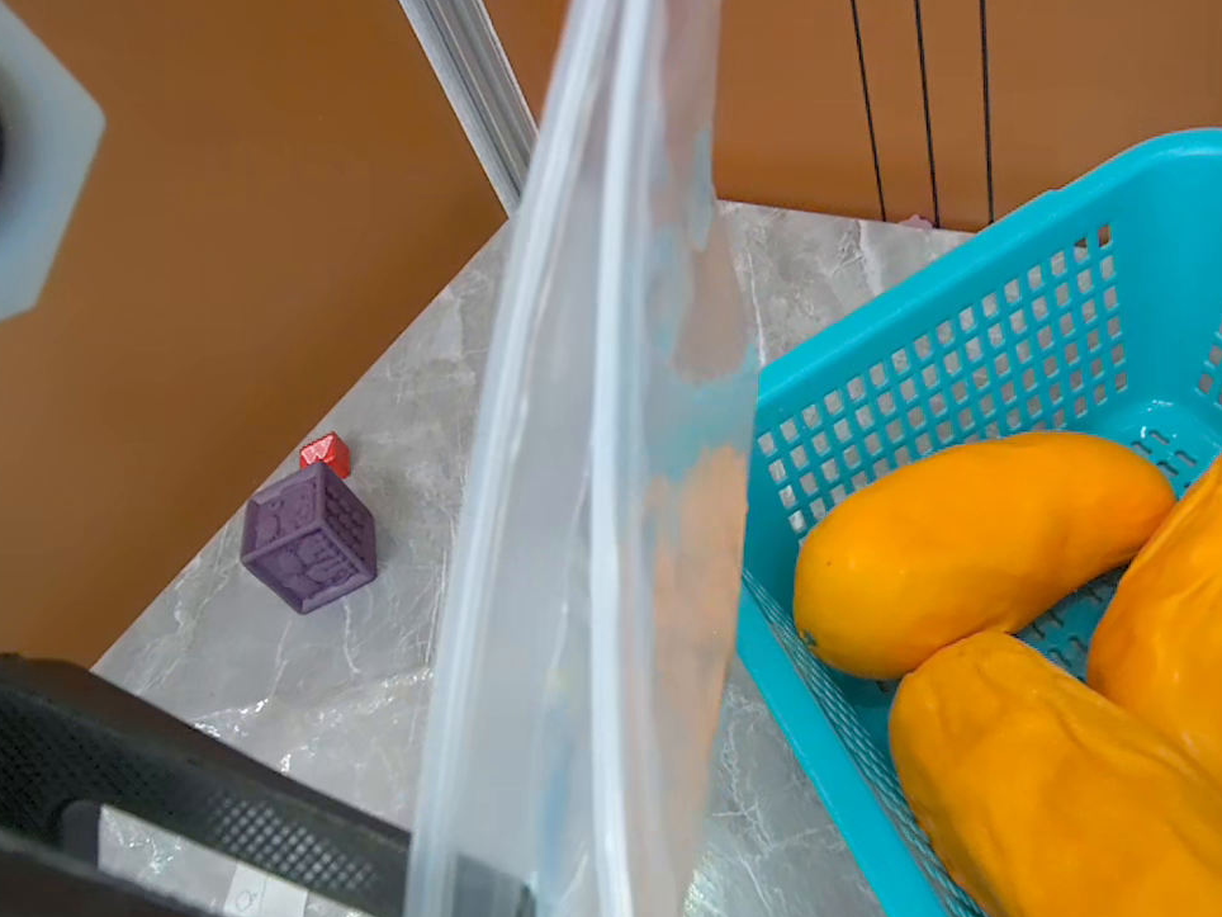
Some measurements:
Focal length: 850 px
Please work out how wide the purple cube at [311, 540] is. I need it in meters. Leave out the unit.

0.076

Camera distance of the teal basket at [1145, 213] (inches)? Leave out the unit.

13.6

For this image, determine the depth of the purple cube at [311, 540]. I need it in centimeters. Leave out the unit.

49.1

